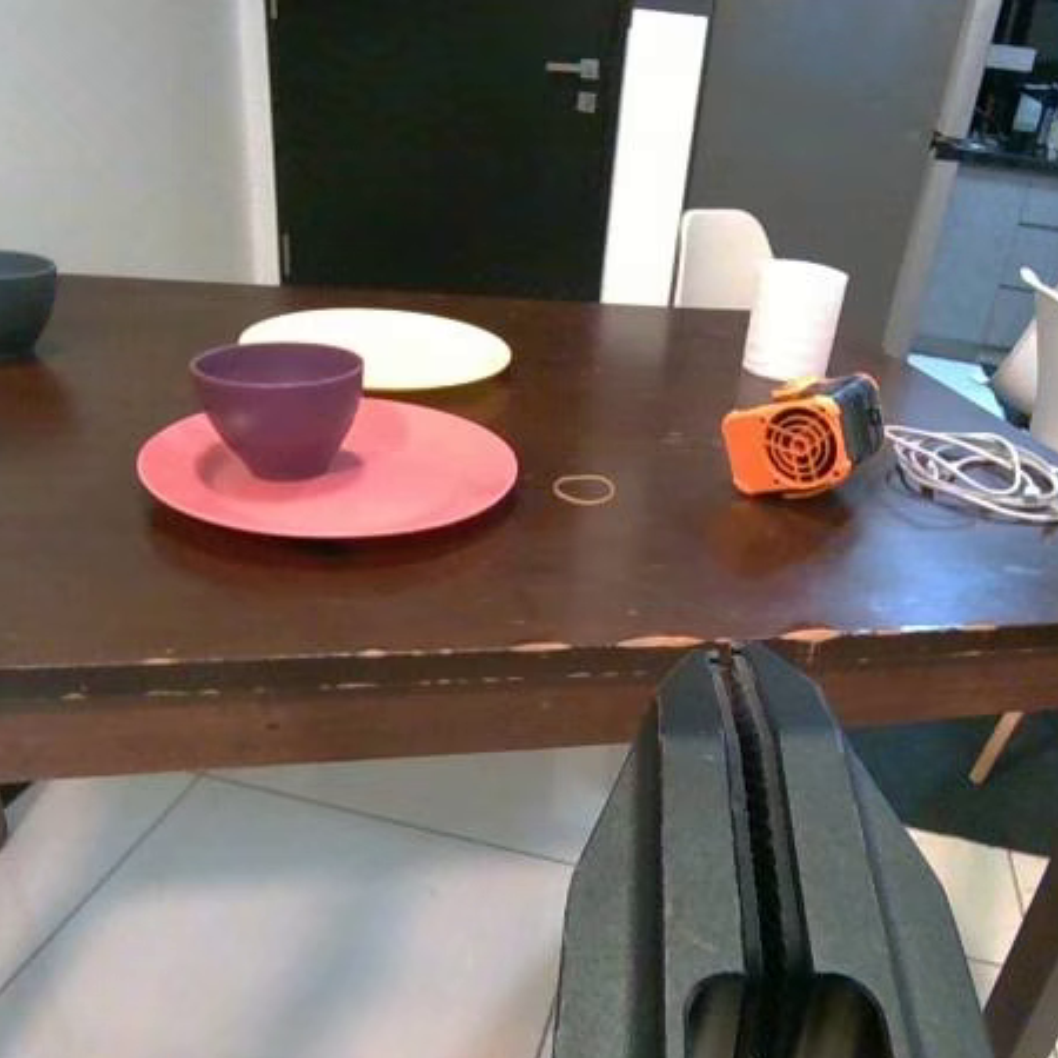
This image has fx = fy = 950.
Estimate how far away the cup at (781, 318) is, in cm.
86.3
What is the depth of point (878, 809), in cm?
8.3
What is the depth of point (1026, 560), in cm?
58.0
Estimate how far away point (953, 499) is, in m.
0.659
